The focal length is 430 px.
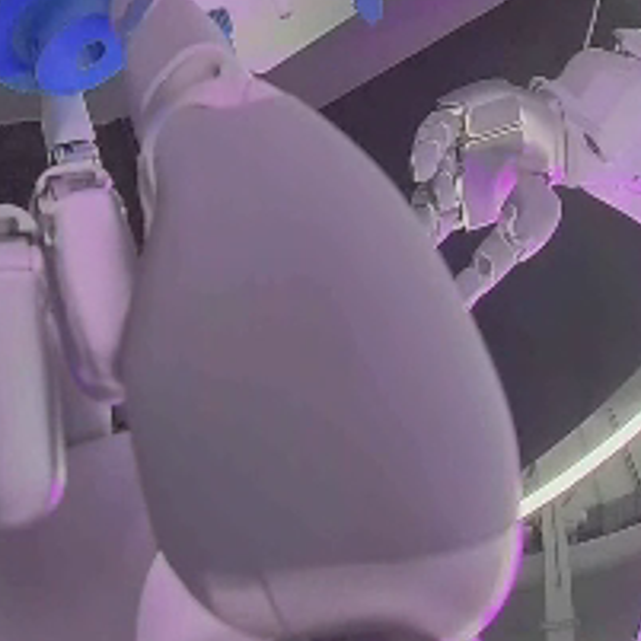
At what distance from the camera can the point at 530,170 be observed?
30.4 centimetres

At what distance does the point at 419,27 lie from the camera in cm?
48.8

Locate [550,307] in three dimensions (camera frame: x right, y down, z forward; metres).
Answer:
(0.699, 0.004, 1.276)

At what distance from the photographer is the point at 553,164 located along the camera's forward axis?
0.302 meters

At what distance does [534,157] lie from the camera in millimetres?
300

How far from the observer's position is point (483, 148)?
0.295m

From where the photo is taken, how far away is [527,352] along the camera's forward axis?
131.6 centimetres

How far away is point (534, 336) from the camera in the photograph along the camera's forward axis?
130.3 cm

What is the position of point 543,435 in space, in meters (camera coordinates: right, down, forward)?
(0.745, 0.330, 1.406)

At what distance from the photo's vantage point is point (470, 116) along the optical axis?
28.8 centimetres

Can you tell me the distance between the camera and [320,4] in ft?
0.922
